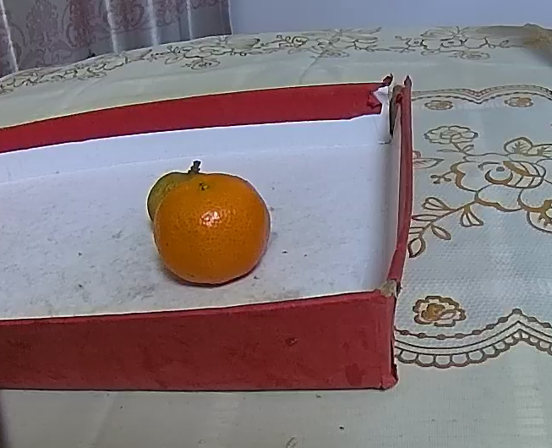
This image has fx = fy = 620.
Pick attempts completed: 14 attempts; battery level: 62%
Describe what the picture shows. An orange fruit sits in front of a partly hidden greenish one in a shallow red and white box, on a pale cloth with a brown floral pattern.
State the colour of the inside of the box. White
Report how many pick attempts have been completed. 14 pick attempts have been completed.
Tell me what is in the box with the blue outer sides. The box's outer sides are red, not blue, and it holds an orange fruit with a greenish one partly hidden behind it.
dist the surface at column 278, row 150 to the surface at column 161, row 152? 6.6 cm
